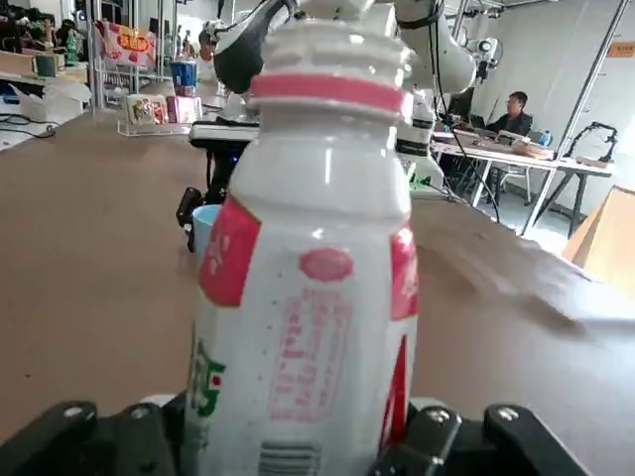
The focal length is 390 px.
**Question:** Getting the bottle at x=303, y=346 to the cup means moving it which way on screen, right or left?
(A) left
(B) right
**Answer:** (A) left

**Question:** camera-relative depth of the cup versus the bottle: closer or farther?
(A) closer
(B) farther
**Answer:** (B) farther

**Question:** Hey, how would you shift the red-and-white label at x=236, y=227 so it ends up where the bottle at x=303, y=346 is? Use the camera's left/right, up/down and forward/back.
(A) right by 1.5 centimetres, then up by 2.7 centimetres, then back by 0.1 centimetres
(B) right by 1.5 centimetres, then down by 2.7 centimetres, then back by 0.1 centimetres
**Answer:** (B) right by 1.5 centimetres, then down by 2.7 centimetres, then back by 0.1 centimetres

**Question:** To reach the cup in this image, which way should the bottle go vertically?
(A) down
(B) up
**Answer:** (B) up

